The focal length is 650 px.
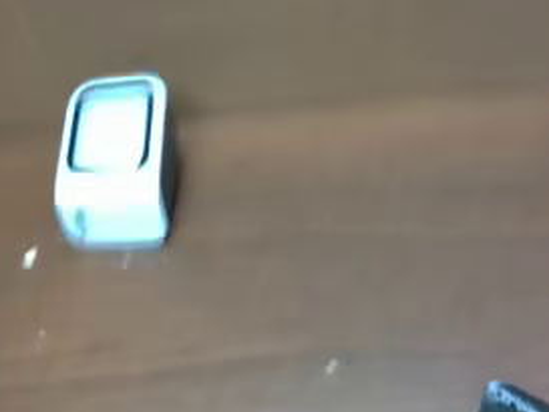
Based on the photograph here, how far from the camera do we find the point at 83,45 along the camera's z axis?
59.1cm

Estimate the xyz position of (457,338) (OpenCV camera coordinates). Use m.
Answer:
(0.113, 0.084, 0.448)

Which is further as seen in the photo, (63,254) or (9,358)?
(63,254)

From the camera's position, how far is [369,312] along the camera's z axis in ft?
1.539

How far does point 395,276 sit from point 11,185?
14.58 inches

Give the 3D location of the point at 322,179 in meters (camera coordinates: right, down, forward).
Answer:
(0.037, -0.022, 0.559)

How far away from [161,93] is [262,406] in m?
0.258

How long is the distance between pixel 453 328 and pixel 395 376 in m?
0.052

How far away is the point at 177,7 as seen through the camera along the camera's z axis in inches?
21.91

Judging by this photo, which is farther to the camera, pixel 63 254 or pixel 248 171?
pixel 248 171

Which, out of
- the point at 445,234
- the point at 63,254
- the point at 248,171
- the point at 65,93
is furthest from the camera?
the point at 65,93

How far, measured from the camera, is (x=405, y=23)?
56.1 centimetres

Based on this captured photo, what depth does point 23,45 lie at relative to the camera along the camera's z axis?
59.4cm

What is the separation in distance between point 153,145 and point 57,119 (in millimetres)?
204

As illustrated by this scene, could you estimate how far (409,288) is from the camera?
0.477 m

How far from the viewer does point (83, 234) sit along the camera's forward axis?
0.529 m

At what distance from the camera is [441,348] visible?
444 mm

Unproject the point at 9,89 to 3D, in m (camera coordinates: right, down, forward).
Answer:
(-0.274, -0.121, 0.635)

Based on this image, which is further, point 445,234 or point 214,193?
point 214,193

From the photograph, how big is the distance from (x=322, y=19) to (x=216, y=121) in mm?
142

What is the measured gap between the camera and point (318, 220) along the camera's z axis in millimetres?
529

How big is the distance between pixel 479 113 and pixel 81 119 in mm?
335

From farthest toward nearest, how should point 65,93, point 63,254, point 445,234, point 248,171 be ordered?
point 65,93 → point 248,171 → point 63,254 → point 445,234
